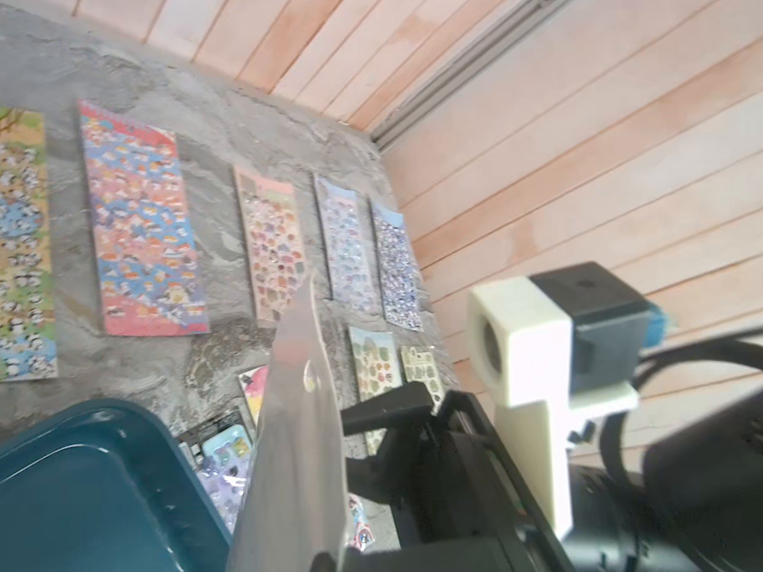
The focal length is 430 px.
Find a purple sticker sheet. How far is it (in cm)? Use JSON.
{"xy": [397, 264], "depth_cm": 73.1}
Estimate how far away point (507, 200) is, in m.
0.74
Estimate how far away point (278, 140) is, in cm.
61.3
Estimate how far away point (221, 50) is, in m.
0.56
